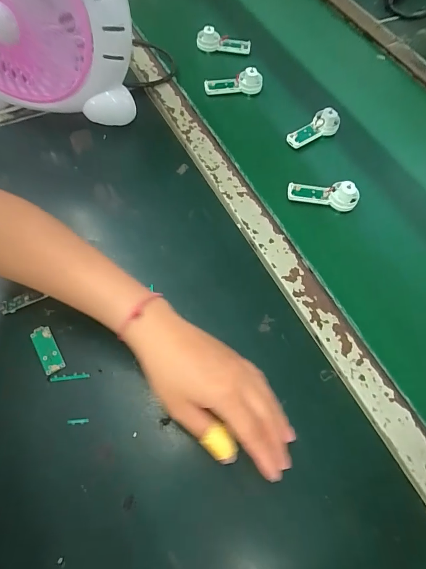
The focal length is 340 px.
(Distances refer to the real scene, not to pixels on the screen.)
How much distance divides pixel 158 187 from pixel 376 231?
297mm

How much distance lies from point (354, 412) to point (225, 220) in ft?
0.86

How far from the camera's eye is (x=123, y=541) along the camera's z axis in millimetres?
287

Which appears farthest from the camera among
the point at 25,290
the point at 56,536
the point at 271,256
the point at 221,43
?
the point at 221,43

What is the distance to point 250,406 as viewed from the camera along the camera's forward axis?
10.11 inches

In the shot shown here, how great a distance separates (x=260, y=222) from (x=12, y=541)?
1.319 feet

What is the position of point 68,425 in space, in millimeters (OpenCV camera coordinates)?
(-135, 132, 322)

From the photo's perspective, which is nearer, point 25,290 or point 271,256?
point 25,290

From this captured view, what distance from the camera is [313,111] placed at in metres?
0.51

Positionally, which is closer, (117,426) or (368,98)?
(117,426)

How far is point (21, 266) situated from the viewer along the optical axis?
299 mm

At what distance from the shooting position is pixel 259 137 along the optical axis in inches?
20.55

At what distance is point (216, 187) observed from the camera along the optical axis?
46.3cm

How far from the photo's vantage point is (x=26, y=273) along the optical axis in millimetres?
302

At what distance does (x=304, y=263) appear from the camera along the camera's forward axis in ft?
1.39

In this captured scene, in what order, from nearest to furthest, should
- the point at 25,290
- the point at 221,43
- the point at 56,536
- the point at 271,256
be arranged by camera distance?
the point at 56,536 < the point at 25,290 < the point at 271,256 < the point at 221,43

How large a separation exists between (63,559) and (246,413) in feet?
0.64

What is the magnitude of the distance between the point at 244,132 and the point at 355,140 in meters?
0.17

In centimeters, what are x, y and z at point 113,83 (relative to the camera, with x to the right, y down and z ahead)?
(-12.9, -26.1, 44.6)

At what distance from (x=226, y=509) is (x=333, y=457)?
11.2 cm

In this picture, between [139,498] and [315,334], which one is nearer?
[139,498]

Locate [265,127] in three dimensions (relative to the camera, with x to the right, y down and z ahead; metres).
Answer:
(0.079, -0.238, 0.523)

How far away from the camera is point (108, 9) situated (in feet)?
1.21
